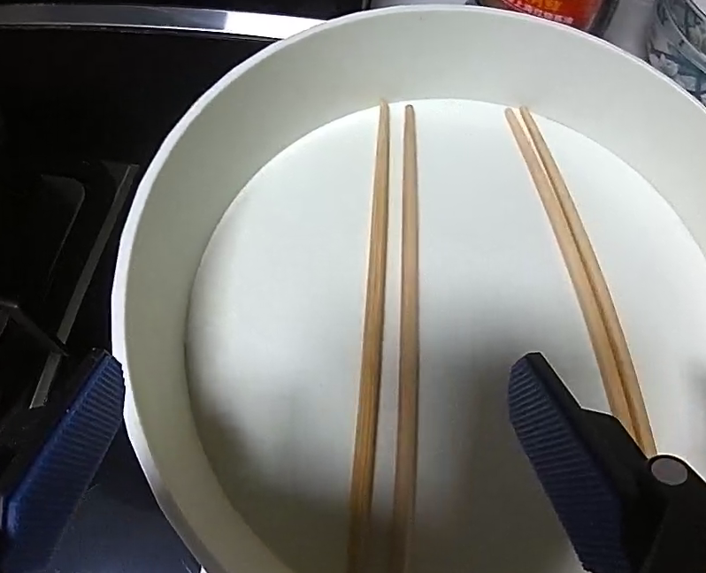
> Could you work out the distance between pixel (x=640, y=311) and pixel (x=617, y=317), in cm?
The distance is about 1.6 cm.
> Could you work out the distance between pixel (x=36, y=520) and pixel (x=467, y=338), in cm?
The distance is about 18.3 cm.
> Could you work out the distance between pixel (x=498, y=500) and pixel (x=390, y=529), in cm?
The distance is about 4.3 cm.
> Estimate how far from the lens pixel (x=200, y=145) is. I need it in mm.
Maybe 206 mm.
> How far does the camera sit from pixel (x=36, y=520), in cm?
Its depth is about 7.0 cm.
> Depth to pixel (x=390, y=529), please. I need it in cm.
The depth is 18.7 cm.
